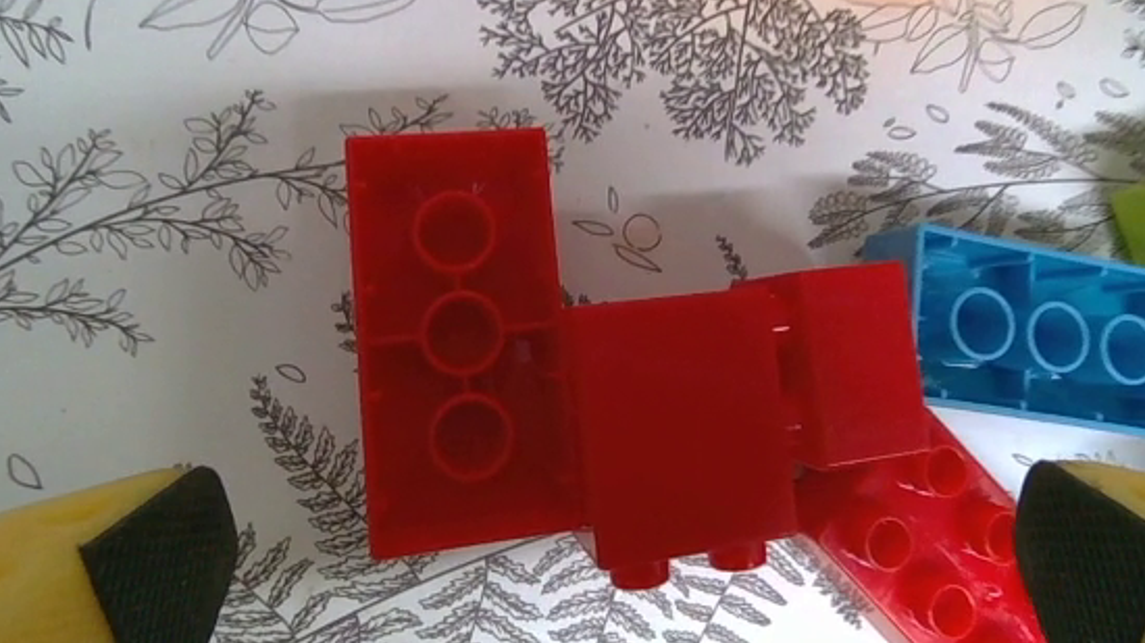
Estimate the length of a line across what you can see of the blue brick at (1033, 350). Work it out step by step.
Physical span: about 3.1 cm
Opposite edges: (1023, 416), (1049, 249)
Apparent span = sqrt((1049 - 1023)^2 + (416 - 249)^2) = 169 px
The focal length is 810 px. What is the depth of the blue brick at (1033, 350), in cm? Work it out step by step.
Distance = focal length * physical span / apparent span = 810 * 3.1 / 169 = 14.9 cm
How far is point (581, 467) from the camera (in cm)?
12.0
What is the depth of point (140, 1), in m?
0.144
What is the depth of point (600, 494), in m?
0.118
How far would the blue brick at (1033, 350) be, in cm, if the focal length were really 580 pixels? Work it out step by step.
Distance = focal length * physical span / apparent span = 580 * 3.1 / 169 = 10.6 cm
